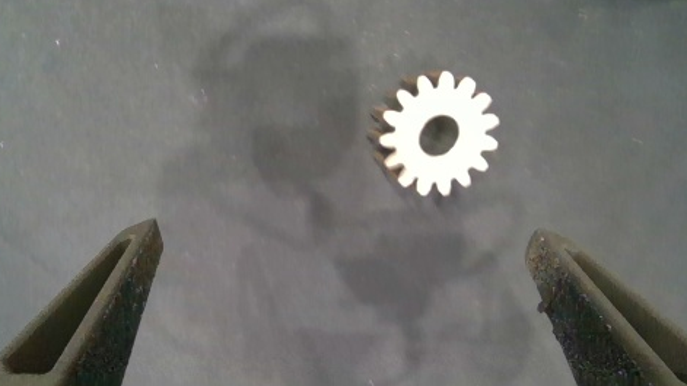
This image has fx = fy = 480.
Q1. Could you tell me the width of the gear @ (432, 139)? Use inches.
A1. 1.6 in wide.

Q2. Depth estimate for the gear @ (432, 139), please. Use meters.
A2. About 0.175 m from the camera.

